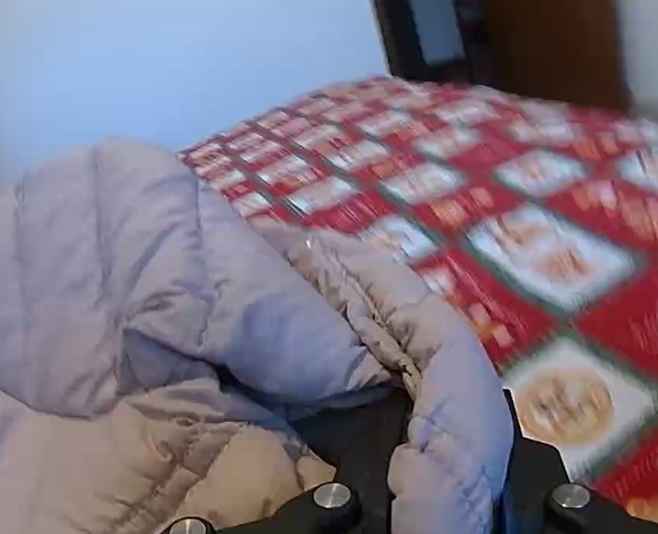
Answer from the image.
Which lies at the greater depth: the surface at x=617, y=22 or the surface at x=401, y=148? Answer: The surface at x=617, y=22
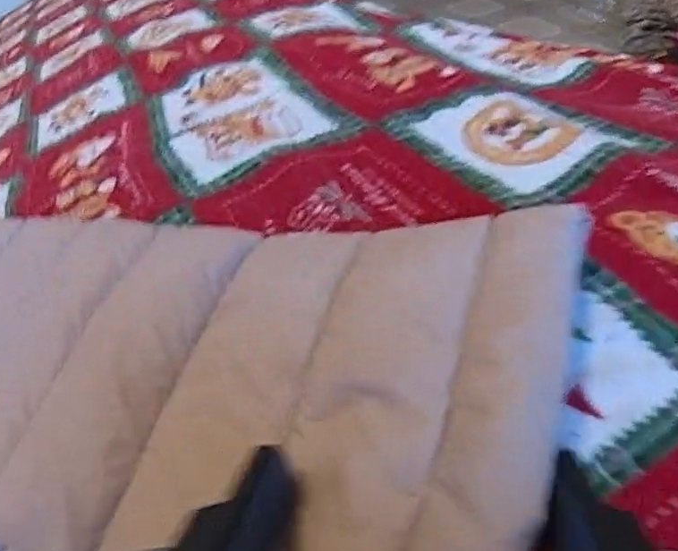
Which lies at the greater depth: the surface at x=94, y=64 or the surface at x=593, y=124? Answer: The surface at x=94, y=64
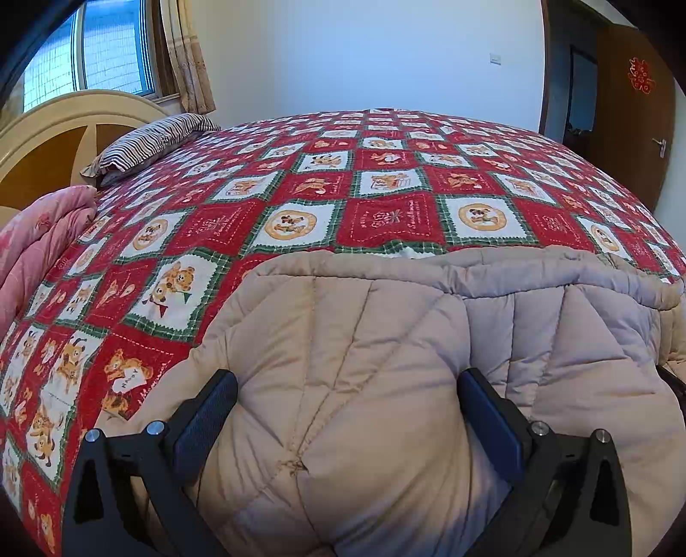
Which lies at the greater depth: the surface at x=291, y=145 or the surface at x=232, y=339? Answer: The surface at x=291, y=145
